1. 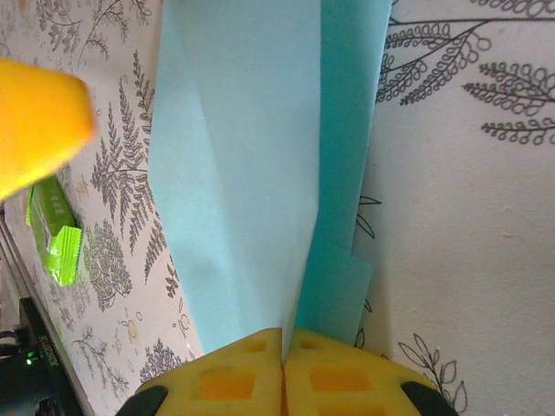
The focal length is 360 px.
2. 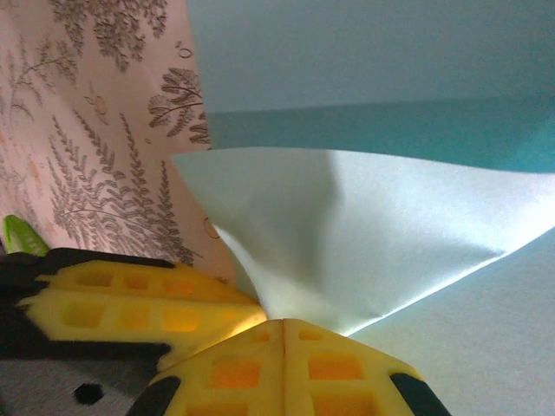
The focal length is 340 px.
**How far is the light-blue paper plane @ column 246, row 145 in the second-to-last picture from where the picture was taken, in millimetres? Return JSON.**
{"result_mm": 106}

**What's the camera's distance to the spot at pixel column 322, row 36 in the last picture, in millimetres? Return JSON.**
{"result_mm": 69}

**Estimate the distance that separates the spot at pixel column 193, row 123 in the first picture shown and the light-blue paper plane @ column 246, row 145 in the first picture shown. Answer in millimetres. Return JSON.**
{"result_mm": 30}

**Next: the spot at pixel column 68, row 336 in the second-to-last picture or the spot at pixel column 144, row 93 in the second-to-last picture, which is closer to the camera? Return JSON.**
{"result": "spot at pixel column 144, row 93 in the second-to-last picture"}

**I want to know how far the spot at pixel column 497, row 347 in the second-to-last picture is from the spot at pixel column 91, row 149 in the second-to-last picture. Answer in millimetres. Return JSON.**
{"result_mm": 213}

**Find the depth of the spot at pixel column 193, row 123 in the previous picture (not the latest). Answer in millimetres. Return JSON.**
{"result_mm": 125}

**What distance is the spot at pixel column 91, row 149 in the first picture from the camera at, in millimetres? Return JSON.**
{"result_mm": 205}

